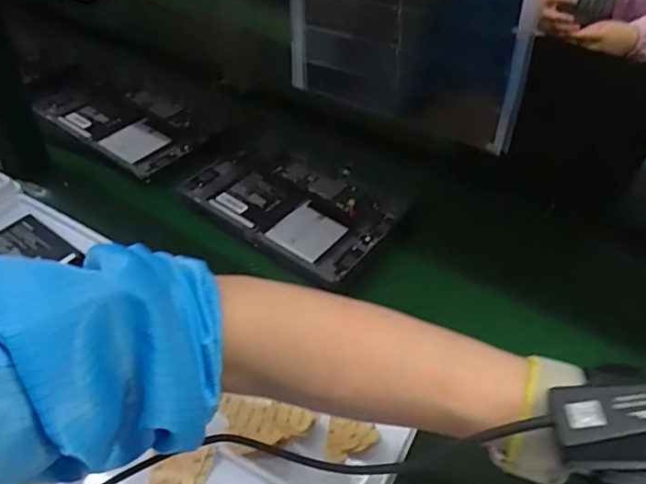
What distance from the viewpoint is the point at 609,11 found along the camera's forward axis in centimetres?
117.8

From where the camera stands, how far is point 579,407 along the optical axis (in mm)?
226

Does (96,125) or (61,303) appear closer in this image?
(61,303)

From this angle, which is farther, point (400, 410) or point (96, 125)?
point (96, 125)

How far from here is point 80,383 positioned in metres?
0.220

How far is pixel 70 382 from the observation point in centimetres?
21.9

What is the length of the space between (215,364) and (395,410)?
0.097 metres

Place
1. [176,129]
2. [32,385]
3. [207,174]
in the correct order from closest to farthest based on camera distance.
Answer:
[32,385] → [207,174] → [176,129]

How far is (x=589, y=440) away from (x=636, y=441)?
17 mm

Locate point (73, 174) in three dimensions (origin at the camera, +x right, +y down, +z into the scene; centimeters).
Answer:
(-37.6, -10.2, 81.9)

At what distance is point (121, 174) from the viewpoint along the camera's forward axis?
765 millimetres

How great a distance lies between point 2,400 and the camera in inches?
8.60

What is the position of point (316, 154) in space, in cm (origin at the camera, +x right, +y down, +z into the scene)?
(-0.9, -11.8, 74.4)

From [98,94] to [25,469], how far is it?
2.492 feet

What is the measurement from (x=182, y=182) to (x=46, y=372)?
52.4 cm

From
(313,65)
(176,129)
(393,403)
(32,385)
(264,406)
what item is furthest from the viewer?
(176,129)

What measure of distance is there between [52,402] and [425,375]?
6.72 inches

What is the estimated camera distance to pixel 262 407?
496mm

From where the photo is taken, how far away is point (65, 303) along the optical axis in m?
0.218

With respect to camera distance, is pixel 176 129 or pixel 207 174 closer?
pixel 207 174

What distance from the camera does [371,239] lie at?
64.7 centimetres

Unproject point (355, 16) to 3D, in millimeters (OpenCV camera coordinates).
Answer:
(20, -143, 350)

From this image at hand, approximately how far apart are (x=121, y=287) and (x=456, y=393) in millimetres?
166
